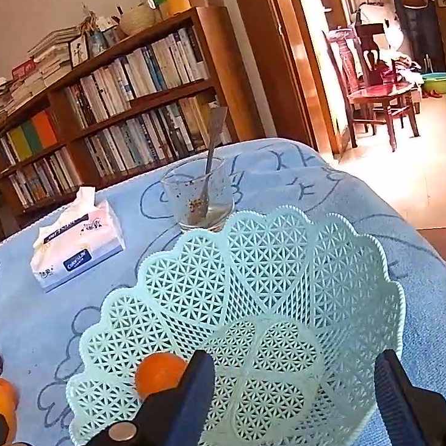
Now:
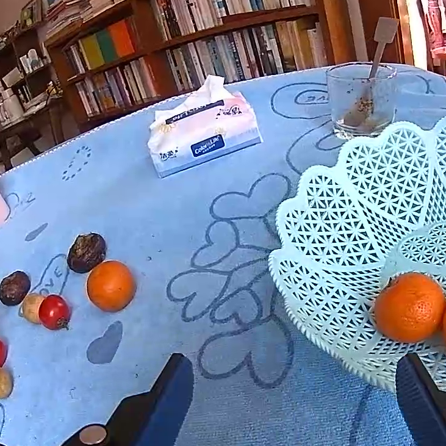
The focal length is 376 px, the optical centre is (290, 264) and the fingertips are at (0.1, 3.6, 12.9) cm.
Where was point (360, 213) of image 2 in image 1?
[163, 324]
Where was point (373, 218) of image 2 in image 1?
[175, 326]
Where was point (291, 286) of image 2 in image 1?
[86, 404]
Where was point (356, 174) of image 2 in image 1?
[156, 288]
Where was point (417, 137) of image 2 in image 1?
[209, 241]
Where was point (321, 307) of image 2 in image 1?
[115, 418]
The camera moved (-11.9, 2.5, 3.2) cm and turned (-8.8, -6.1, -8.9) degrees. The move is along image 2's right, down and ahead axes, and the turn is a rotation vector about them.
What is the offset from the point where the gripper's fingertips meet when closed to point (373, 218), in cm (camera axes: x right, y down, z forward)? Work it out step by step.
Match in image 1: (175, 326)
Lens distortion: small
With the camera's turn undone = (175, 326) rotated by (8.8, 6.1, 8.9) degrees = (215, 252)
Shift in x = 215 - 373 = -158 px
Pixels from centre = 215 - 290 = -75 px
Depth = (focal length * move right - pixels from centre * move ahead) / shift = (376 * (-11.9) - (-75) * 3.2) / (-158) = (-4474.4 - (-240)) / (-158) = -4234.4 / (-158) = 26.8 cm
Right of the camera = (x - centre x) * depth / focal length = (373 - 290) * 26.8 / 376 = 5.9 cm
Down from the camera = (y - centre y) * depth / focal length = (218 - 264) * 26.8 / 376 = -3.3 cm
From the fingertips = (right, down, depth) - fingertips = (5.9, -3.3, 26.8) - (0.1, 3.6, 12.9) = (5.8, -6.9, 13.9) cm
Between the fingers? no
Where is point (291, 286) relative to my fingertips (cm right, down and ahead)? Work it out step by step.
Match in image 1: (86, 404)
Lens distortion: too large to triangulate
Depth by eye ≈ 19.4 cm
Right of the camera = (x - centre x) * depth / focal length = (291 - 290) * 19.4 / 376 = 0.1 cm
Down from the camera = (y - centre y) * depth / focal length = (286 - 264) * 19.4 / 376 = 1.1 cm
From the fingertips = (right, down, depth) - fingertips = (0.1, 1.1, 19.4) - (0.1, 3.6, 12.9) = (0.0, -2.5, 6.5) cm
Between the fingers? no
